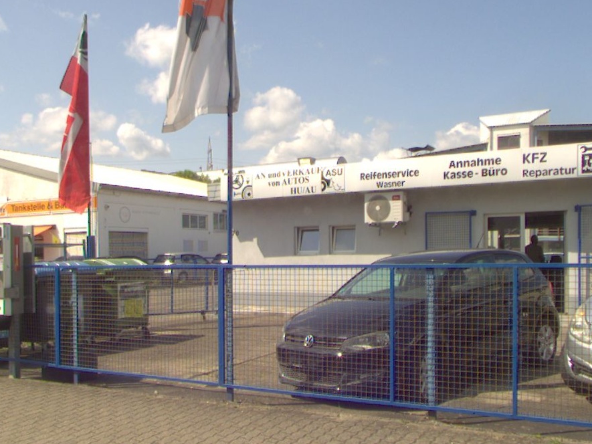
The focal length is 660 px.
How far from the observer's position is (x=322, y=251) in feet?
52.9

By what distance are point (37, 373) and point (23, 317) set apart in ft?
3.33

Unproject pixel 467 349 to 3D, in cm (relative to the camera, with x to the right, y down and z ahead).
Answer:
(133, 96, 517)

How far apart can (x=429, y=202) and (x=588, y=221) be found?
10.5ft

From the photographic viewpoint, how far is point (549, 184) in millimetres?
13842

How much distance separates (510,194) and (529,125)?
65325mm

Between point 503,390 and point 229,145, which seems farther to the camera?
point 503,390

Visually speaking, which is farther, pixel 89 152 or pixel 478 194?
pixel 478 194

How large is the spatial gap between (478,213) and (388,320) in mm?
9192

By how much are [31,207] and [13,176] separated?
210cm

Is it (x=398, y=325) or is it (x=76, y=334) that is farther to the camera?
(x=76, y=334)

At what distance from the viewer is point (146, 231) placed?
1282 inches

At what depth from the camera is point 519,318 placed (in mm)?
5008

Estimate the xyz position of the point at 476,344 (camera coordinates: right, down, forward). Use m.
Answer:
(1.38, 0.91, 5.10)

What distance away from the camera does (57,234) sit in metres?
30.8

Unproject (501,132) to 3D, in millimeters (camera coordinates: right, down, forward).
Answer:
(22988, -9657, 76531)

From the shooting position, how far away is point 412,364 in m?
6.10

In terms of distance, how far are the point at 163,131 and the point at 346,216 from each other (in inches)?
404

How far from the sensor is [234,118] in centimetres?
635

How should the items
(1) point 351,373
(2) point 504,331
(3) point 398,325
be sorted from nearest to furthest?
(2) point 504,331 → (3) point 398,325 → (1) point 351,373

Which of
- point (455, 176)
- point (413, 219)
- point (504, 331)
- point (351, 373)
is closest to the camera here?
point (504, 331)

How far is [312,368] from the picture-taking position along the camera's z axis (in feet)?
20.4

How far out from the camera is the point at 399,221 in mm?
14683
